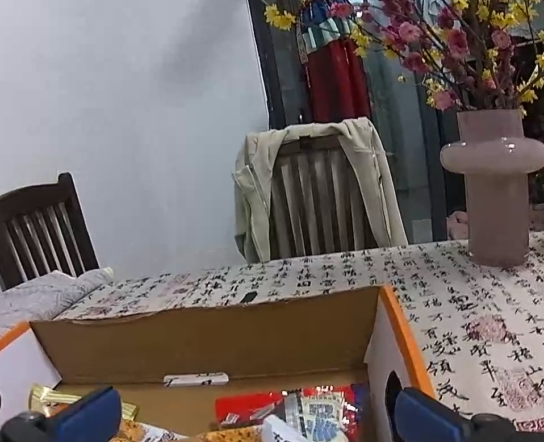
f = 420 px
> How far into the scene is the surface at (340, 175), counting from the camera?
~1.360 metres
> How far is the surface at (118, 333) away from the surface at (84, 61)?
~1.428 metres
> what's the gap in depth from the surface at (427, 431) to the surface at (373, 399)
~0.169 metres
